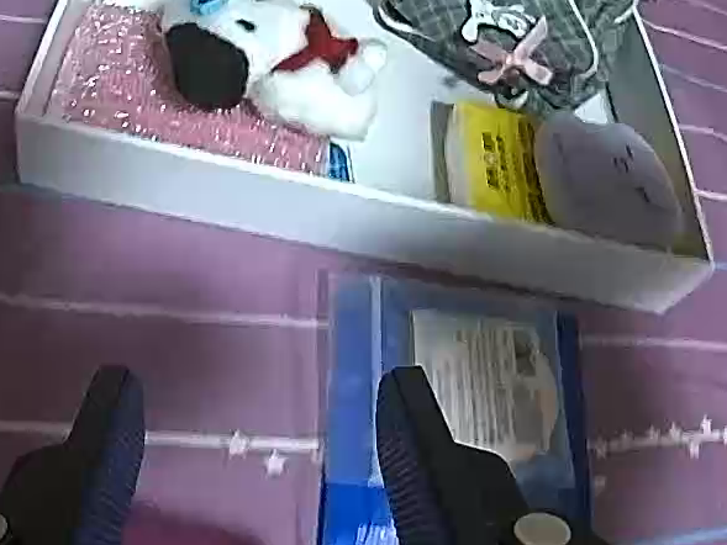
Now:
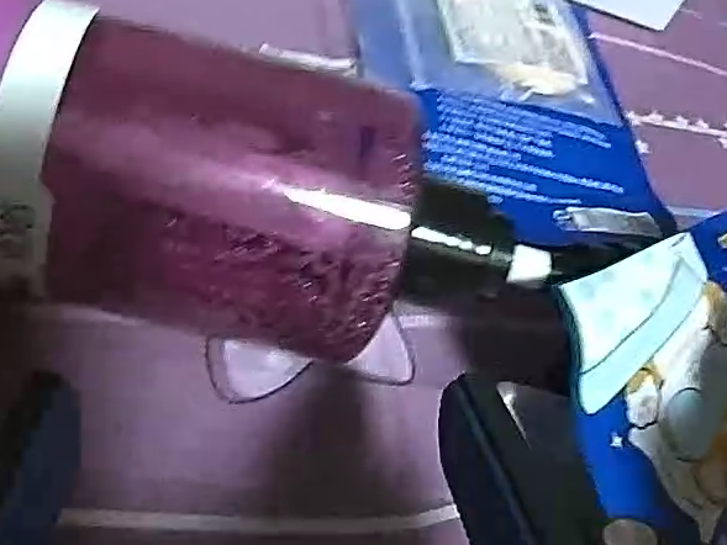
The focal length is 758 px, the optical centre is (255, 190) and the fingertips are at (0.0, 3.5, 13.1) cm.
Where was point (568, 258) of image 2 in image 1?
out of view
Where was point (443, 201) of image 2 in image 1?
out of view
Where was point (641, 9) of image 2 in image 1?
[640, 299]
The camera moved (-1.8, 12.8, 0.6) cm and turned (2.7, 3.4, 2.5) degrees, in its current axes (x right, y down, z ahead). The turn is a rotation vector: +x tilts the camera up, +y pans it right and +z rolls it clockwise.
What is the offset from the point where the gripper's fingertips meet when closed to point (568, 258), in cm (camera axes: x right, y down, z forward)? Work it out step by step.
Same point in image 1: out of view, so can't triangulate
Depth: about 15.2 cm
Right of the camera: about 6.7 cm
Down from the camera: about 1.4 cm
From the fingertips = (right, down, depth) - fingertips = (6.7, 1.4, 15.2) - (0.0, 3.5, 13.1) = (6.7, -2.1, 2.1) cm
Between the fingers? no
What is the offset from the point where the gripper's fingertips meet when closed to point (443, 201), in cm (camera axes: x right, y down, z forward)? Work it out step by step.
Same point in image 1: out of view, so can't triangulate
Depth: about 14.6 cm
Right of the camera = (x - centre x) * depth / focal length = (443 - 255) * 14.6 / 758 = 3.6 cm
Down from the camera = (y - centre y) * depth / focal length = (201 - 190) * 14.6 / 758 = 0.2 cm
From the fingertips = (right, down, depth) - fingertips = (3.6, 0.2, 14.6) - (0.0, 3.5, 13.1) = (3.6, -3.3, 1.5) cm
Between the fingers? no
